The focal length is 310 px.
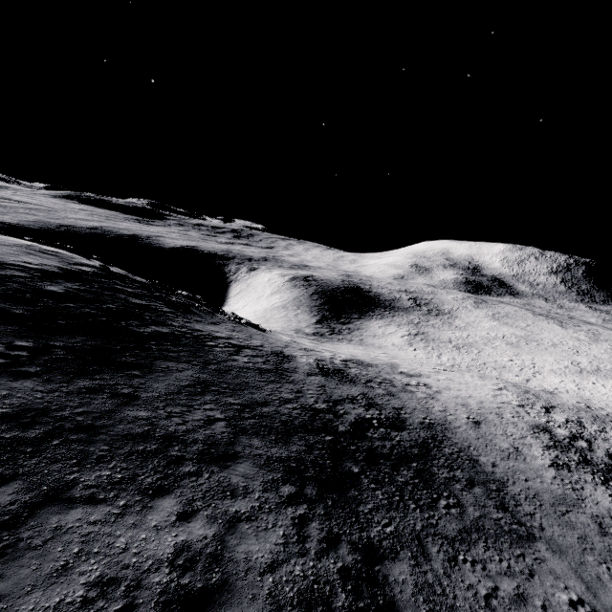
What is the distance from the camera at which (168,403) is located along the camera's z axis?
38.9ft

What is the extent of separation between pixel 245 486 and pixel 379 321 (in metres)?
67.8

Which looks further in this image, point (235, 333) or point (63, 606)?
point (235, 333)

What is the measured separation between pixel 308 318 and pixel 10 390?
5868 centimetres

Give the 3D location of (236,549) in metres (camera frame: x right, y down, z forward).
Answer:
(-1.69, 5.95, 7.48)

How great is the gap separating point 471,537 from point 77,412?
1409 cm

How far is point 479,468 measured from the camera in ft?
52.1

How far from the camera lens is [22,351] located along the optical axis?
37.2 feet

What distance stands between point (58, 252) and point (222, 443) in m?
23.3

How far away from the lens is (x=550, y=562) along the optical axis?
36.0 ft

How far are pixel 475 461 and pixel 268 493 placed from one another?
12610mm

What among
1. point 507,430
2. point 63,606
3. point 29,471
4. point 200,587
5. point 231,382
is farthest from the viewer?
point 507,430

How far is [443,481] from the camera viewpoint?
13.7 m

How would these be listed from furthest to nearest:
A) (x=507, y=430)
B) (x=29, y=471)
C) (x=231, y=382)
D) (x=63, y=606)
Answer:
1. (x=507, y=430)
2. (x=231, y=382)
3. (x=29, y=471)
4. (x=63, y=606)

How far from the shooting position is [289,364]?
2112cm

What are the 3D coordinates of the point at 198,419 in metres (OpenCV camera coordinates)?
(-4.09, 4.31, 11.64)

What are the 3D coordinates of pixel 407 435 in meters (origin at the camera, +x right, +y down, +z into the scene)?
(5.58, 7.10, 16.77)

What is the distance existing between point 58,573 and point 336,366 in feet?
67.4

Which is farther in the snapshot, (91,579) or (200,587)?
(200,587)

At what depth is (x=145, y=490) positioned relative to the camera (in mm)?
8078

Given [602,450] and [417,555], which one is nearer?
[417,555]

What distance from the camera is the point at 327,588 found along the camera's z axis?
7.38 meters

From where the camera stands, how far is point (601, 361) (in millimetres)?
52875
